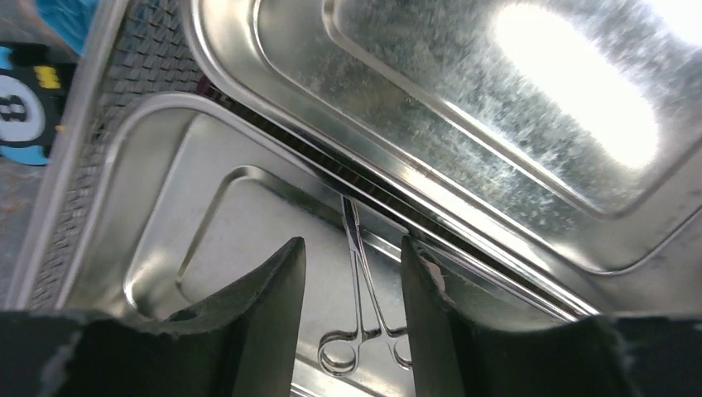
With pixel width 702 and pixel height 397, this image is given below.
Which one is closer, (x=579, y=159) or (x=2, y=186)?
(x=579, y=159)

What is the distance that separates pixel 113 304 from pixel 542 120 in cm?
25.1

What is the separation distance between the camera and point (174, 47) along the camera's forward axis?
12.6 cm

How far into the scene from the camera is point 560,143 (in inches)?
6.52

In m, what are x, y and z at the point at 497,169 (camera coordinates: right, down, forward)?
(0.069, -0.014, 0.174)

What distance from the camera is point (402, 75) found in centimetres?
16.0

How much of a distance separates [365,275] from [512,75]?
124mm

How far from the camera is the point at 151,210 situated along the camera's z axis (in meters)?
0.19

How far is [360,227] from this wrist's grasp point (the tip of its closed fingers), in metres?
0.04

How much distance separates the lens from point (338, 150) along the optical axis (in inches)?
5.13

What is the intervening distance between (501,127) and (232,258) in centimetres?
15.6

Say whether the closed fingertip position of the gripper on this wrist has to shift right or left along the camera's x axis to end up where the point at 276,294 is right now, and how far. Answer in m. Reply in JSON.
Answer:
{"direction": "left", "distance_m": 0.019}

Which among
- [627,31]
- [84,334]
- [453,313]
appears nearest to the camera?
[84,334]

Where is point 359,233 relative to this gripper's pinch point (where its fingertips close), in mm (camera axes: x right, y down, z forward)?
(3, 0, 41)

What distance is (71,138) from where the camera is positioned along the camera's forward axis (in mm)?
112

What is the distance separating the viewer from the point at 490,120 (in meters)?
0.16

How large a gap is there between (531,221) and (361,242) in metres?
0.09

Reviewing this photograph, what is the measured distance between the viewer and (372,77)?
0.16 meters

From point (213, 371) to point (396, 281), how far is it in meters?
0.15

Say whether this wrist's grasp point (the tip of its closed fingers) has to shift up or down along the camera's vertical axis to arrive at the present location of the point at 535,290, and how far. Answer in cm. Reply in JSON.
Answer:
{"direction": "down", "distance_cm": 2.0}

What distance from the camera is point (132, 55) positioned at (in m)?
0.11

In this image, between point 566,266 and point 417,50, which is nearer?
point 417,50

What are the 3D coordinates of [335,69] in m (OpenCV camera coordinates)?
(-0.010, -0.059, 0.161)

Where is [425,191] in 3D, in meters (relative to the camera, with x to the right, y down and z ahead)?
(0.034, -0.004, 0.177)

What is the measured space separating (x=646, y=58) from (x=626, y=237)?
88mm

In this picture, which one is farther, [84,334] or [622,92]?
[622,92]

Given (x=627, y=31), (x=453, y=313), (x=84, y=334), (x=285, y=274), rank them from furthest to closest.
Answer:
1. (x=627, y=31)
2. (x=285, y=274)
3. (x=453, y=313)
4. (x=84, y=334)
